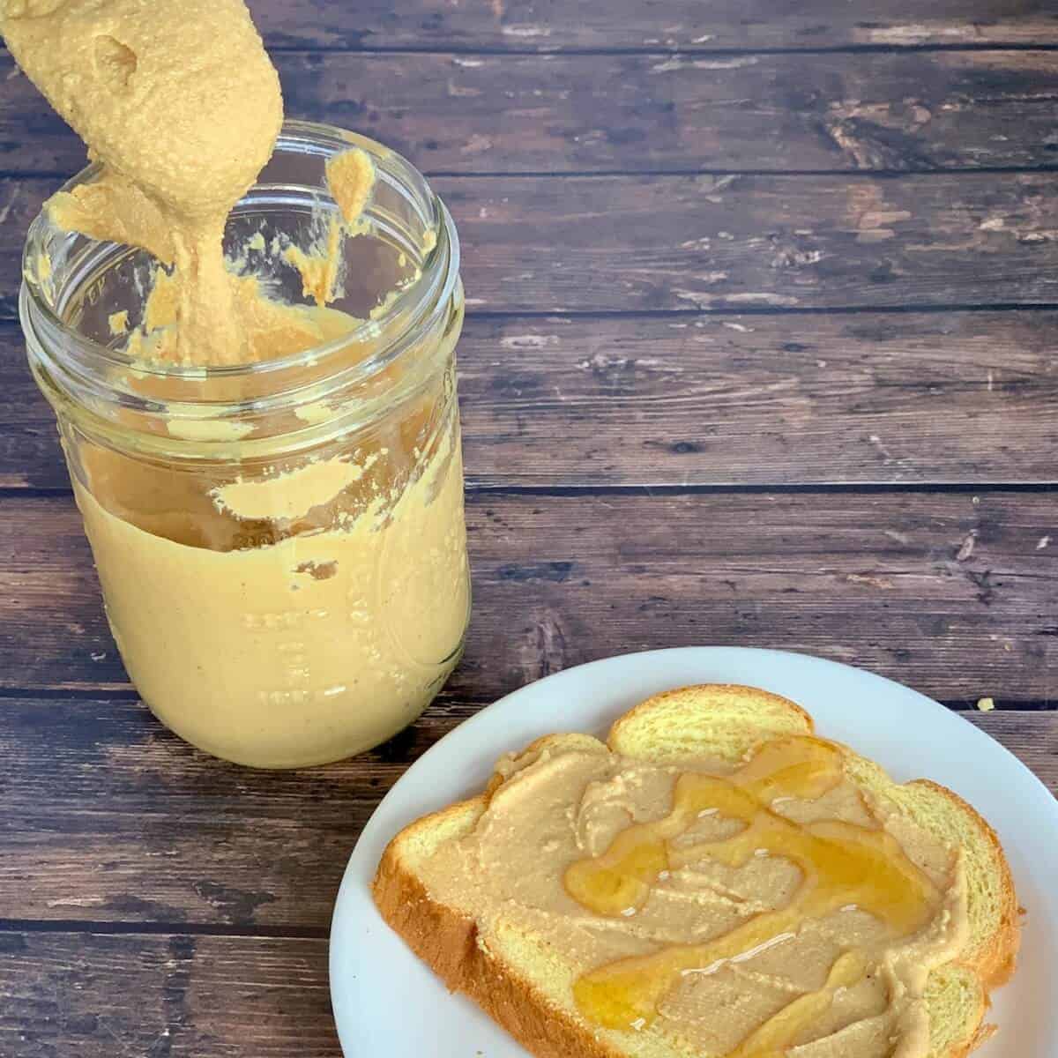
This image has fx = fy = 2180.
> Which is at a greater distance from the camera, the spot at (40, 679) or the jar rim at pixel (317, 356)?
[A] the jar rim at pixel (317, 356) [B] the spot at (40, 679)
B
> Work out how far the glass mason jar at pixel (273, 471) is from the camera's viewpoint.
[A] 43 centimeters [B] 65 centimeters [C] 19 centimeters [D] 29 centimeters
A
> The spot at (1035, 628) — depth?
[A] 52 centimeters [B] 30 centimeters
A
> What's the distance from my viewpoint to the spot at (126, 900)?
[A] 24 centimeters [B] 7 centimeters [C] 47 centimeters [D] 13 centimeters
C
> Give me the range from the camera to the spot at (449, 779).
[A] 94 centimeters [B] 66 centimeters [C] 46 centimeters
C
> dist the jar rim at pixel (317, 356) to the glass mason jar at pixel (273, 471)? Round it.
3 centimeters
